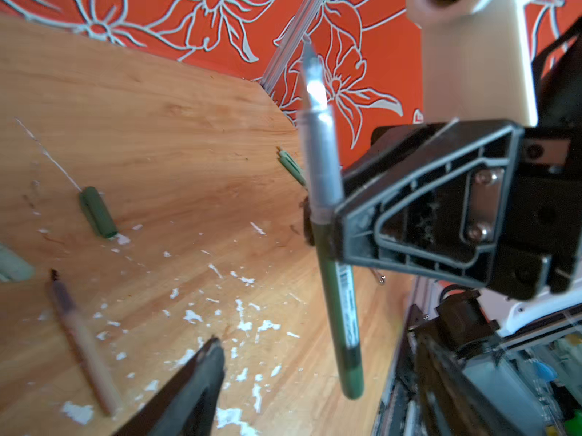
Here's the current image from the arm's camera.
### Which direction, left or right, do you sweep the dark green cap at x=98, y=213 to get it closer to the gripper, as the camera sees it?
right

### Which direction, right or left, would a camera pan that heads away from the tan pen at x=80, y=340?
right

